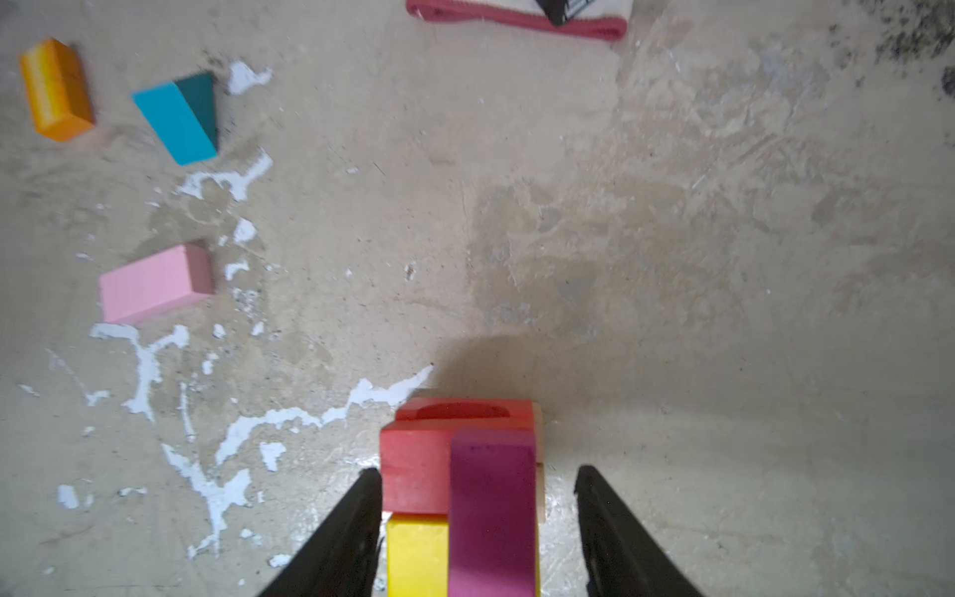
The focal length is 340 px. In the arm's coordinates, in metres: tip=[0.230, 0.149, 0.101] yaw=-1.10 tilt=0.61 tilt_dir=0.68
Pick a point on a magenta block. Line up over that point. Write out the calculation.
Magenta block: pixel (492, 511)
Going straight down, the gripper lands at: (479, 468)
Offset right in the picture ≈ 0.004 m
Offset up in the picture ≈ -0.012 m
Picture right, in the arm's axes = (cos(yaw), sin(yaw)) = (cos(-1.10), sin(-1.10)) = (0.454, -0.891)
Picture up, in the arm's axes = (-sin(yaw), cos(yaw)) = (0.891, 0.454)
Move = offset right · picture right + offset up · picture up = 0.004 · (0.454, -0.891) + (-0.012) · (0.891, 0.454) = (-0.009, -0.009) m
Target = tip + move = (0.230, 0.149) + (-0.009, -0.009) = (0.221, 0.140) m
Distance to move = √((-0.009)² + (-0.009)²) = 0.013 m
Lined up before moving (within 0.02 m)? 0.013 < 0.02, so yes
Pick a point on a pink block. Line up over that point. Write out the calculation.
Pink block: pixel (167, 280)
Going straight down, the gripper lands at: (479, 468)
Offset right in the picture ≈ -0.192 m
Offset up in the picture ≈ 0.074 m
Picture right, in the arm's axes = (cos(yaw), sin(yaw)) = (cos(-1.10), sin(-1.10)) = (0.454, -0.891)
Picture up, in the arm's axes = (-sin(yaw), cos(yaw)) = (0.891, 0.454)
Move = offset right · picture right + offset up · picture up = -0.192 · (0.454, -0.891) + 0.074 · (0.891, 0.454) = (-0.021, 0.205) m
Target = tip + move = (0.230, 0.149) + (-0.021, 0.205) = (0.209, 0.354) m
Distance to move = √((-0.021)² + 0.205²) = 0.206 m
Lined up before moving (within 0.02 m)? 0.206 ≥ 0.02, so no
